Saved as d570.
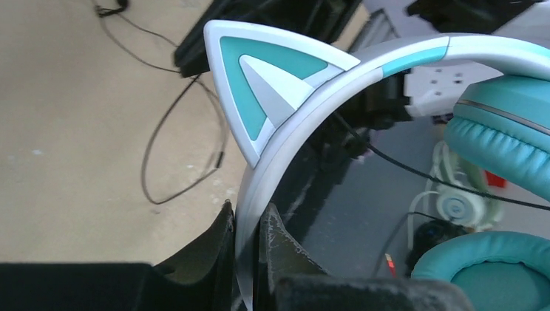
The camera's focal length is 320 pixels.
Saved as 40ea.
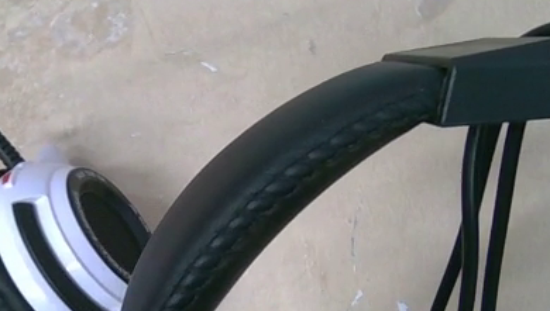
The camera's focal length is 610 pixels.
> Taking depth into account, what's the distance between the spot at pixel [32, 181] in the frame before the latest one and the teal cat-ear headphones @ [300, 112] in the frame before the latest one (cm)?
It's about 32.7 centimetres.
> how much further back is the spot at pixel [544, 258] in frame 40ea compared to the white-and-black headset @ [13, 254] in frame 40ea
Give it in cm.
7.8 centimetres behind.
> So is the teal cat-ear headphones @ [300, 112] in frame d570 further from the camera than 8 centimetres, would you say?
Yes.
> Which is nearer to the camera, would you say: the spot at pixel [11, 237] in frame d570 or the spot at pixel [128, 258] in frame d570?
The spot at pixel [11, 237] in frame d570, I think.
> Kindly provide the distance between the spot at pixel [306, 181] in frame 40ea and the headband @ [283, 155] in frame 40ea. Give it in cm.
Roughly 0.5 centimetres in a straight line.
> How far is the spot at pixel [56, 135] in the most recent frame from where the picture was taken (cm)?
About 32.9 centimetres from the camera.
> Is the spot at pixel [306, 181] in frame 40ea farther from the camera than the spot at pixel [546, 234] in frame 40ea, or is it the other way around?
The spot at pixel [546, 234] in frame 40ea is the more distant one.
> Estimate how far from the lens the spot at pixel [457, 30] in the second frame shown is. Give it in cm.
About 31.5 centimetres.
